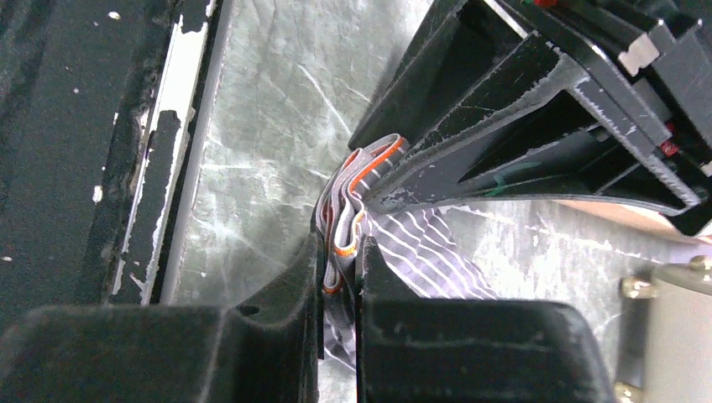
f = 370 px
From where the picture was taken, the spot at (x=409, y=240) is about 184 mm away.
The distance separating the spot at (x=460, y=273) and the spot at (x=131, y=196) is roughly 160 mm.
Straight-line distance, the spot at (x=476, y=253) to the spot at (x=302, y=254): 153 mm.
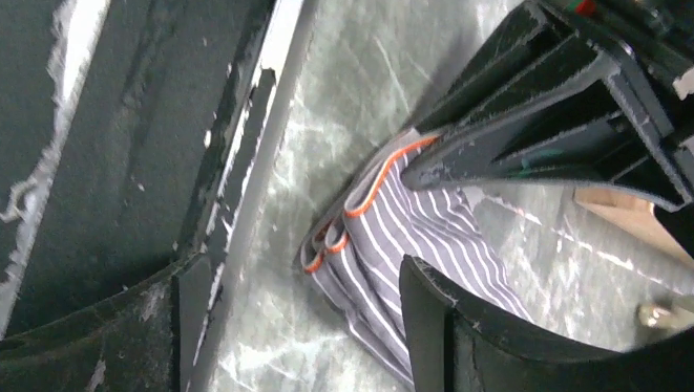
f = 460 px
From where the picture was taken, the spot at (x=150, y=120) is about 134 mm away.
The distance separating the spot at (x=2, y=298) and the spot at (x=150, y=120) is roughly 62 mm.
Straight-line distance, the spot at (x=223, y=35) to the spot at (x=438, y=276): 101 mm.
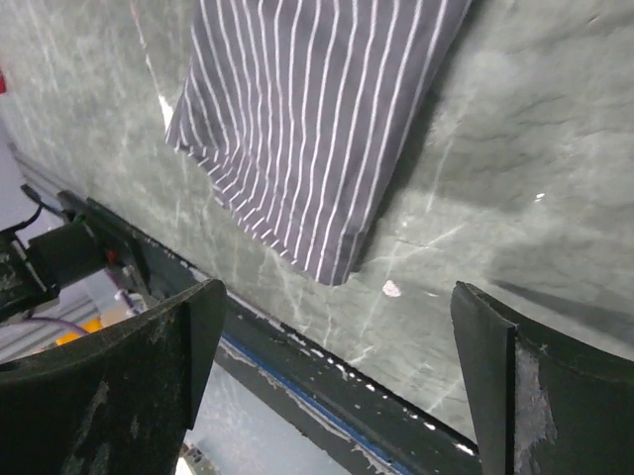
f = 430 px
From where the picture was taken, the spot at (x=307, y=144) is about 183 mm away.
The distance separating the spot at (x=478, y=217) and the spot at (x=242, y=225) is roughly 148 mm.
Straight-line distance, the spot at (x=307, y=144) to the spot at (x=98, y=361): 123 mm.
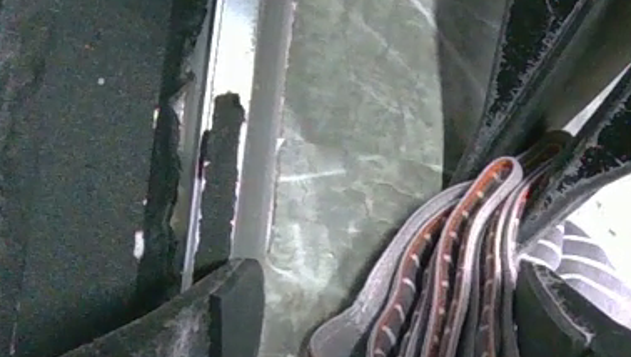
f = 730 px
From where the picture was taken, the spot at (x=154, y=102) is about 141 mm away.
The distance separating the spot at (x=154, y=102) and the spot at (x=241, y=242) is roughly 33 mm.
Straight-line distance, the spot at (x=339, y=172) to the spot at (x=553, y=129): 53 mm.
